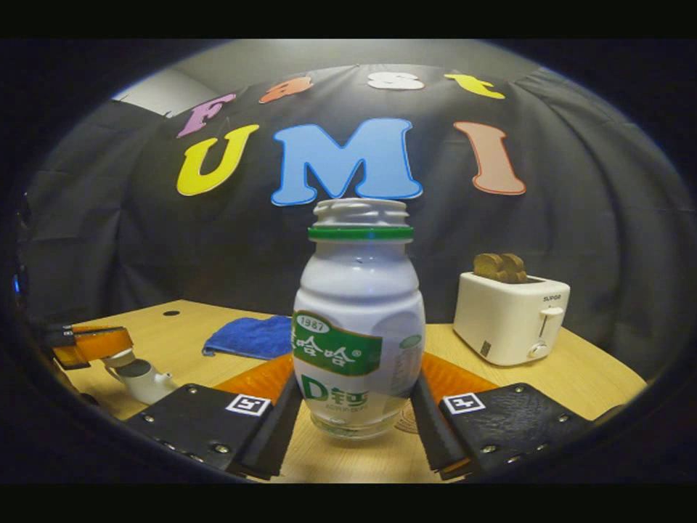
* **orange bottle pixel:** orange bottle not found
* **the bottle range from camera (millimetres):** 73
